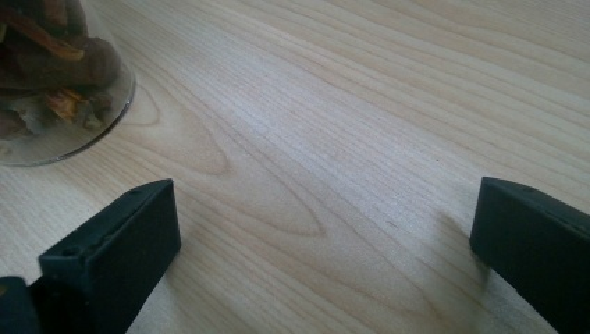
Q1. Of the spot at [206, 135] and the spot at [419, 316], which one is farther from the camera?
A1. spot at [206, 135]

Q2. Which is at a greater distance from the camera, the spot at [340, 41] or the spot at [569, 153]?
A2. spot at [340, 41]

Q3. The spot at [269, 238] — depth in mm? Digits only.
A3. 97

Q4. From the viewpoint of this shot, is the spot at [235, 248] under 200 mm away? (yes/no)
A4. yes

Q5. How far apart are the spot at [206, 135] and the spot at [269, 238] in real space, point to point in mm? Digits only.
A5. 46

Q6. Can you measure the spot at [419, 316] to the spot at [288, 252] in mm? Digits only.
A6. 42

